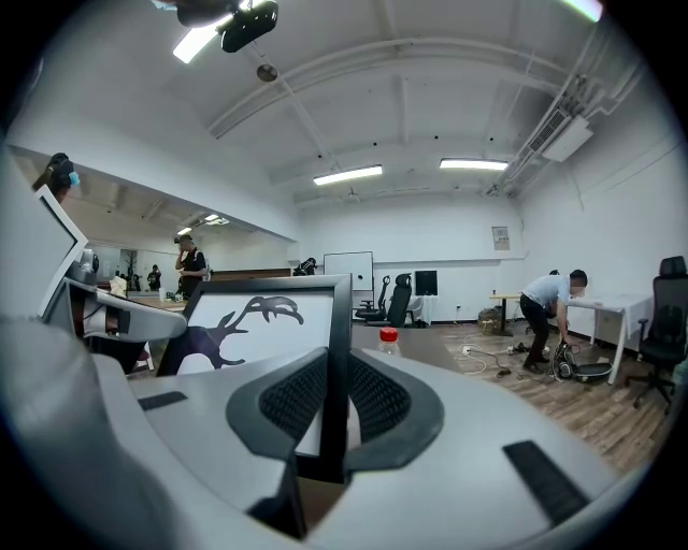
- Tell me the depth offset from the spot at pixel 399,147 to the spot at pixel 401,240.
1) 1.2 metres
2) 0.6 metres
- 1
- Camera-to-spot at pixel 270,262 range?
1) 1.0 metres
2) 0.5 metres
3) 4.7 metres
4) 2.2 metres
- 3
- How far does the camera sit from the spot at pixel 229,229?
1) 5.4 metres
2) 17.9 metres
3) 9.8 metres
- 1
- Guess how far the spot at pixel 228,215 is from the lens.
1) 1.3 metres
2) 2.4 metres
- 2
